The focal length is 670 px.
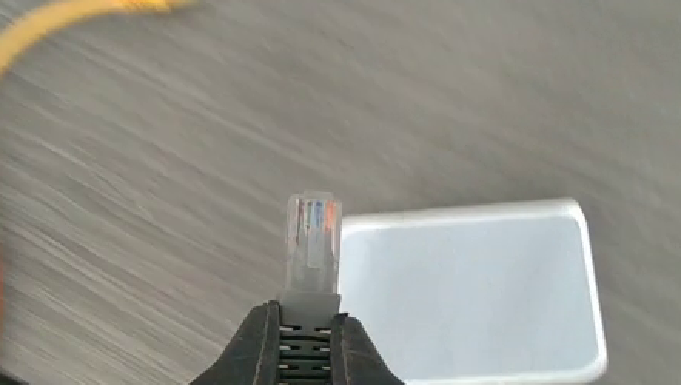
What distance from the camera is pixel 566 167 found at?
0.991ft

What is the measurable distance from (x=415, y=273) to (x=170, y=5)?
176 mm

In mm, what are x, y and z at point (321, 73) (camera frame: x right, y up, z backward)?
(-9, 56, -320)

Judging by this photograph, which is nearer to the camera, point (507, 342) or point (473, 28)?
point (507, 342)

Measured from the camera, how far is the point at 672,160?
0.983 feet

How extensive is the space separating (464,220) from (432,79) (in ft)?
0.247

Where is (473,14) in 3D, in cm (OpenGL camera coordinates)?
(6.2, 8.3, -32.2)

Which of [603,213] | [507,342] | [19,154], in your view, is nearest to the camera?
[507,342]

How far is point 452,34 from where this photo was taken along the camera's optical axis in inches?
12.62

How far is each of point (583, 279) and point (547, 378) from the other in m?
0.042

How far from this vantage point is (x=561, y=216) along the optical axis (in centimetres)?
27.5

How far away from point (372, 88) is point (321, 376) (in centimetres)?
20.6

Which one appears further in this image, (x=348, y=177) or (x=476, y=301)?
(x=348, y=177)

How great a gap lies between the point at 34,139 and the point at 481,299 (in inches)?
8.78

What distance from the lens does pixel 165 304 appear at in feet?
0.979

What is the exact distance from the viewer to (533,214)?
0.276 m

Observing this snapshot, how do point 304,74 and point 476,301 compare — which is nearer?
point 476,301

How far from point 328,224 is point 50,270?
0.210 m

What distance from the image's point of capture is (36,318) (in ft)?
0.986

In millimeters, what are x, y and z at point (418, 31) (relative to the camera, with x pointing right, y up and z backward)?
(36, 75, -322)

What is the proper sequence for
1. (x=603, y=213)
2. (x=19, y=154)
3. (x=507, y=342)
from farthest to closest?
(x=19, y=154), (x=603, y=213), (x=507, y=342)

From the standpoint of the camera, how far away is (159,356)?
29.3 cm

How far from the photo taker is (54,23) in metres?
0.335
